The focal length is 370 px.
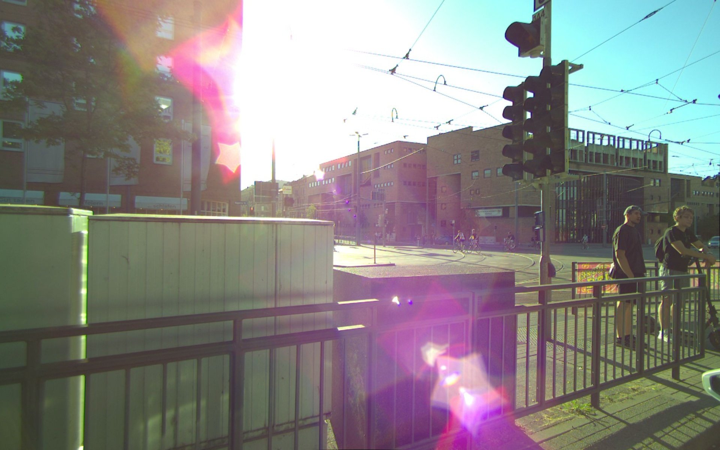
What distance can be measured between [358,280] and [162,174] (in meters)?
19.8

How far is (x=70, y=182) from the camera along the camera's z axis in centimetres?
2274

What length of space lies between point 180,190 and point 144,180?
2186 millimetres

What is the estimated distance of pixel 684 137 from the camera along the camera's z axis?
15.5 metres

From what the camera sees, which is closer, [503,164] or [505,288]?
[503,164]

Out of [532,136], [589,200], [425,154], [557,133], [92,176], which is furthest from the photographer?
[425,154]

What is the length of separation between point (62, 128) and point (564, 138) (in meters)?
15.3

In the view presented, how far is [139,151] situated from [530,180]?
26.3 m

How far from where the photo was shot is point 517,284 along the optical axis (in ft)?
36.2

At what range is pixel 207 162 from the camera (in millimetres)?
26627

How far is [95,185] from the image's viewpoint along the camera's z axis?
2333cm

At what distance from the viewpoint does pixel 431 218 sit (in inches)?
2728

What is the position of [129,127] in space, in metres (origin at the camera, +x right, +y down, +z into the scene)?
(-7.60, -3.14, 12.04)

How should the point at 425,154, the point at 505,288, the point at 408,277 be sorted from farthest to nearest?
1. the point at 425,154
2. the point at 408,277
3. the point at 505,288

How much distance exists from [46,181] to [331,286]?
22092 millimetres

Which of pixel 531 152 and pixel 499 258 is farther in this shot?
pixel 499 258

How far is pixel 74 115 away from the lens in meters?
11.3

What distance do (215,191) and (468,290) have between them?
22.1m

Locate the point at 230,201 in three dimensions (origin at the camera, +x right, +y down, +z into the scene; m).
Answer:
(-9.77, -1.89, 27.36)

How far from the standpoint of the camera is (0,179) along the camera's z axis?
21.2 metres

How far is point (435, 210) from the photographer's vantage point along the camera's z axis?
75878mm

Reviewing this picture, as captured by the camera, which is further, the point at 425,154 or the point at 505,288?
the point at 425,154

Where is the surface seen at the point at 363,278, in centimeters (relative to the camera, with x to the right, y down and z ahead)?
(2, 160, 1211)
